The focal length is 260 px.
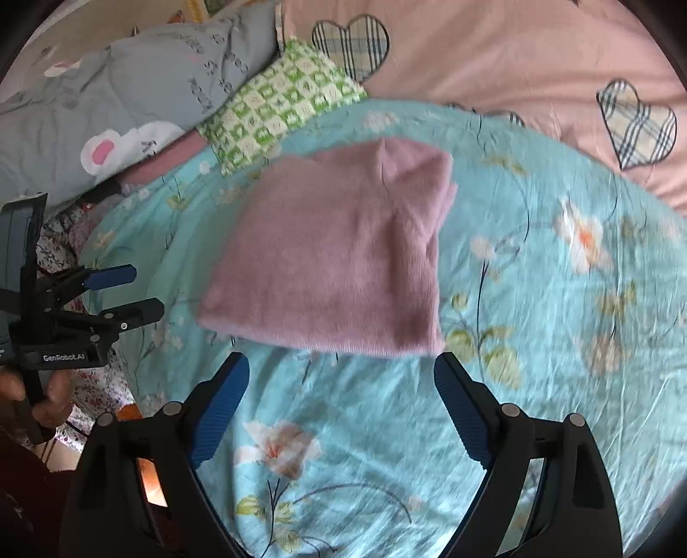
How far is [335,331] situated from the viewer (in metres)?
0.200

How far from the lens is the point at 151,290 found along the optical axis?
0.309m

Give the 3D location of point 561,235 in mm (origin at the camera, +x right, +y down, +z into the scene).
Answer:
(269, -60, 234)

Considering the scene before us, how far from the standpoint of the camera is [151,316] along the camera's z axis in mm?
157

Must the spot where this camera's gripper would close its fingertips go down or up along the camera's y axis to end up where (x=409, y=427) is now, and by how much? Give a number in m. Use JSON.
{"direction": "down", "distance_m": 0.072}

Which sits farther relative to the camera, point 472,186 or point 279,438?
point 472,186

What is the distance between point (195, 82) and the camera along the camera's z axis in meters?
0.368

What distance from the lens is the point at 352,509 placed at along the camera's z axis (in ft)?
0.464

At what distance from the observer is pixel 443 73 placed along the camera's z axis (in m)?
0.336

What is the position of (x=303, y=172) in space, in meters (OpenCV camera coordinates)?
(-0.048, -0.142, 0.312)

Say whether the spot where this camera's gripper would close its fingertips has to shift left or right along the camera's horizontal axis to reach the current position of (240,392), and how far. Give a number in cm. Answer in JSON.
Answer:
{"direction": "left", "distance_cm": 4.3}

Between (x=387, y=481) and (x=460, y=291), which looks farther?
(x=460, y=291)

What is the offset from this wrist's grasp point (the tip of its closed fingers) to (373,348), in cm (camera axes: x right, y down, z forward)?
(2.3, 1.1, 6.1)

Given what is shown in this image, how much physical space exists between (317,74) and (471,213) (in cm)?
45.2

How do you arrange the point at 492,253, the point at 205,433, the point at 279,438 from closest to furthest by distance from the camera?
the point at 205,433
the point at 279,438
the point at 492,253

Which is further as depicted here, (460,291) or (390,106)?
(390,106)

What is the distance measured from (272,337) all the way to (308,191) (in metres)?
0.158

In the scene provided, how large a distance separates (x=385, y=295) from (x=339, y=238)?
64 millimetres

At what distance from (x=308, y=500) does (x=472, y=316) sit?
20.8 centimetres

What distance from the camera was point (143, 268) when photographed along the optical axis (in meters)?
0.349

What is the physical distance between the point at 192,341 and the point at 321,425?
0.172 meters

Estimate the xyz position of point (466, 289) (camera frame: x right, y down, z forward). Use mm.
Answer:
(120, 5, 233)

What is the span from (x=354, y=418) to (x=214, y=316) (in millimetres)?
159

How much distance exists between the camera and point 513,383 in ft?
0.574

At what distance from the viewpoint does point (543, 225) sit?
246 millimetres

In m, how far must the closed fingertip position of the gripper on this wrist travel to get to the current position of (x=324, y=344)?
0.074

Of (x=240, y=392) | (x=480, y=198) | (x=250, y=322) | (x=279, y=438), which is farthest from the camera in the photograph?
(x=480, y=198)
